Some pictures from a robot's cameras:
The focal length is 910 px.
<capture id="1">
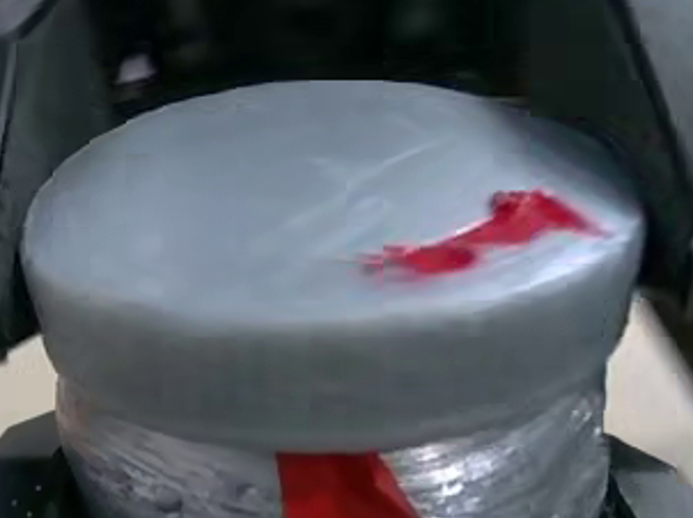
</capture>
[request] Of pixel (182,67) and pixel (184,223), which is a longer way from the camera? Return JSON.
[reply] {"result": "pixel (182,67)"}
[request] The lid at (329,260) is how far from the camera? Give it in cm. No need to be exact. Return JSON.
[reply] {"result_cm": 6}
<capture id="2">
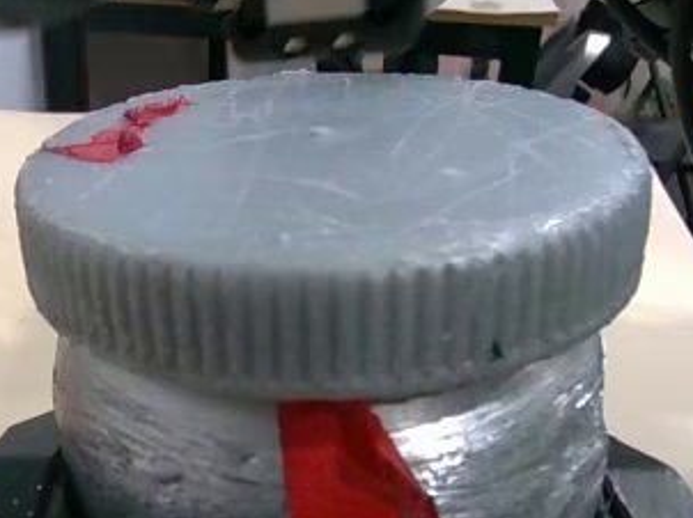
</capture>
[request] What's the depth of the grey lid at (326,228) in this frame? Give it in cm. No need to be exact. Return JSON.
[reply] {"result_cm": 6}
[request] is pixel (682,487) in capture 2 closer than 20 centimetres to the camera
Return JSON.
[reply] {"result": true}
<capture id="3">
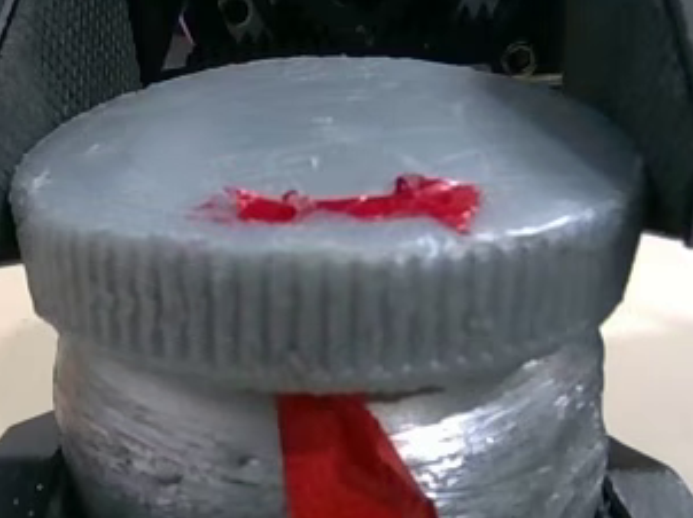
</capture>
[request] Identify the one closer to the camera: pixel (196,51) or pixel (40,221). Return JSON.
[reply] {"result": "pixel (40,221)"}
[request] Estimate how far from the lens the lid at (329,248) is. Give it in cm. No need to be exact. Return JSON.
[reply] {"result_cm": 6}
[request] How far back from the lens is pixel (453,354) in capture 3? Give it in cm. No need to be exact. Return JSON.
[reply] {"result_cm": 6}
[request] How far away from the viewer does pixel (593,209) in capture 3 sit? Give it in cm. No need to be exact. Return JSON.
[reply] {"result_cm": 6}
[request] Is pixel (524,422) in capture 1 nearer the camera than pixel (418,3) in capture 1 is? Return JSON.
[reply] {"result": true}
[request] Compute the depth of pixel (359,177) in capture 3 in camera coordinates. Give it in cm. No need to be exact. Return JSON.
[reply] {"result_cm": 7}
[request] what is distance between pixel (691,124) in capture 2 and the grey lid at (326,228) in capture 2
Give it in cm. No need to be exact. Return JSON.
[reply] {"result_cm": 24}
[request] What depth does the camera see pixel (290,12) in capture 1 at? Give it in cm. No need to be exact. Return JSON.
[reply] {"result_cm": 13}
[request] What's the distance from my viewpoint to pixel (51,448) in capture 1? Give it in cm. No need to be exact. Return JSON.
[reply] {"result_cm": 7}
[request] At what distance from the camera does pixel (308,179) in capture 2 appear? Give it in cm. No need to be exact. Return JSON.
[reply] {"result_cm": 7}
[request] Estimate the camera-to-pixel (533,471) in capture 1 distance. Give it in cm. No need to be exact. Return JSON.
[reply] {"result_cm": 6}
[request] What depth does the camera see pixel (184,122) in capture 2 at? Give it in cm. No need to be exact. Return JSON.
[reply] {"result_cm": 8}
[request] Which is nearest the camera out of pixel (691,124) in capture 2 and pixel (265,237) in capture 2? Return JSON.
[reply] {"result": "pixel (265,237) in capture 2"}
